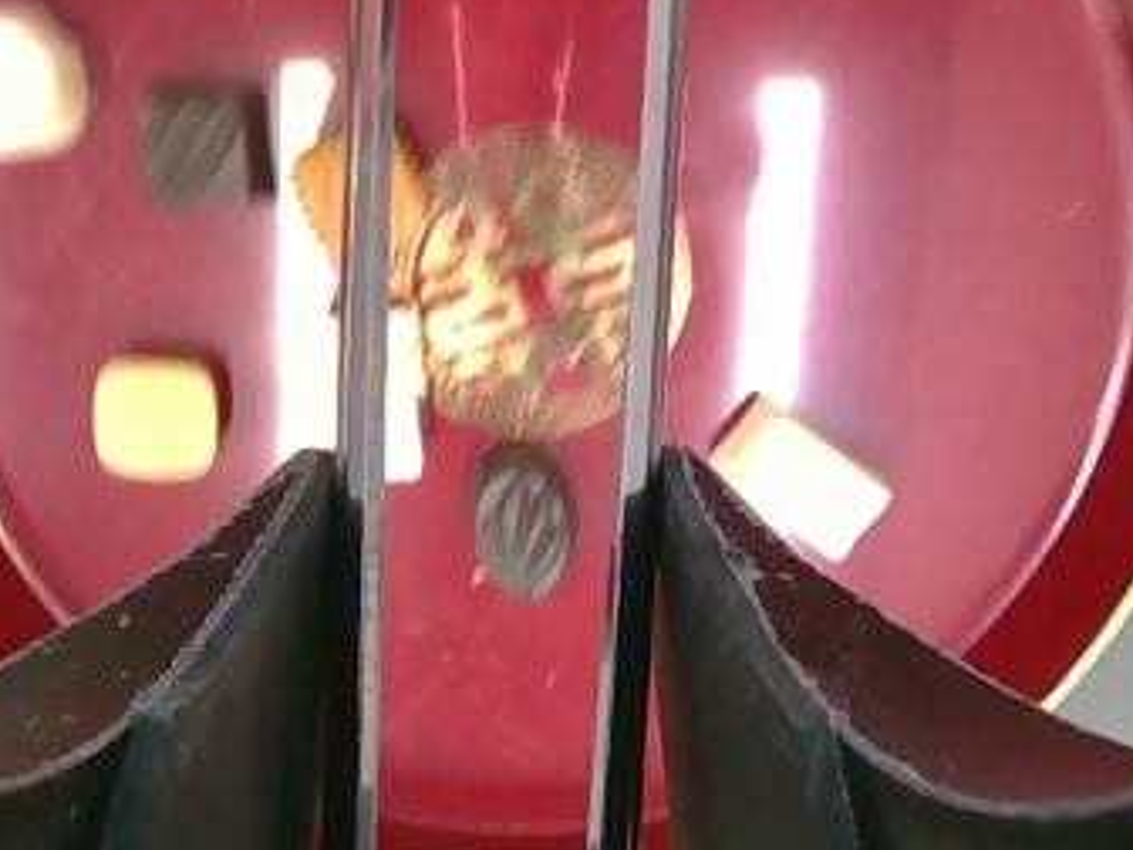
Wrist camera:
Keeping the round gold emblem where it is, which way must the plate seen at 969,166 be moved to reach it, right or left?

left

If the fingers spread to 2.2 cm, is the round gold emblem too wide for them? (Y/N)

Y

